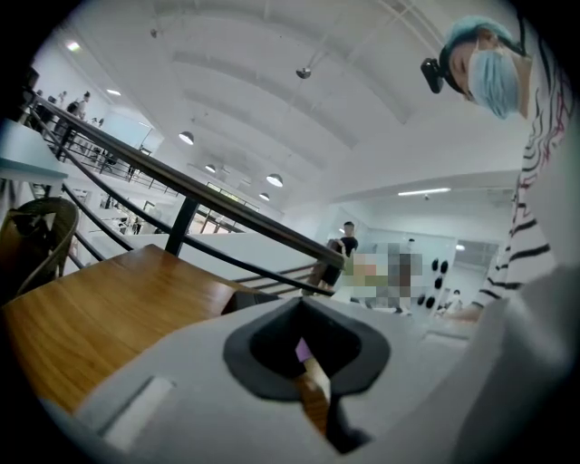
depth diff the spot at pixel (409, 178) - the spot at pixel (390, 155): -0.47 m
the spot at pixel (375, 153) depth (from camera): 2.40 m
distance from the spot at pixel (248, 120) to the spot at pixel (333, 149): 2.71 m
